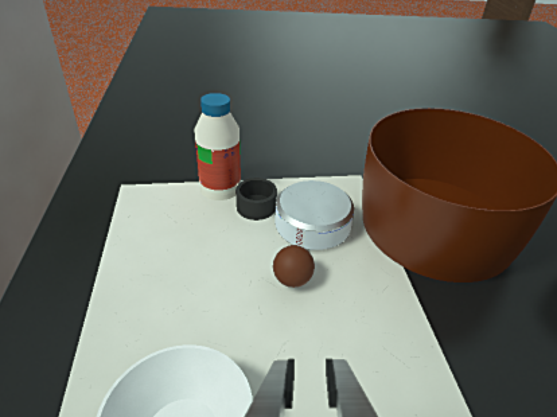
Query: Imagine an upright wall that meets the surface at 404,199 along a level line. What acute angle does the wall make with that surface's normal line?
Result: 89°.
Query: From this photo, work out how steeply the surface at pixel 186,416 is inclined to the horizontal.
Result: 0°.
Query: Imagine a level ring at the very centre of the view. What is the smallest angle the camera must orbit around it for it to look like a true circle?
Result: 50°.
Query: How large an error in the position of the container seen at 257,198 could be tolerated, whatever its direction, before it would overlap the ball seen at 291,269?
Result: 7 cm.
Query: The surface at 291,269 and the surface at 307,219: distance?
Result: 7 cm.
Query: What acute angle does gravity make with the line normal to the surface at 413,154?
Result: 84°.
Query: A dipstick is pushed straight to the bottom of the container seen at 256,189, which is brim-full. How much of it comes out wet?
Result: 2 cm.
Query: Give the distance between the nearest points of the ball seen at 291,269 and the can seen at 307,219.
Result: 2 cm.
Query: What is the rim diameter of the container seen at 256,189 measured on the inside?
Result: 4 cm.
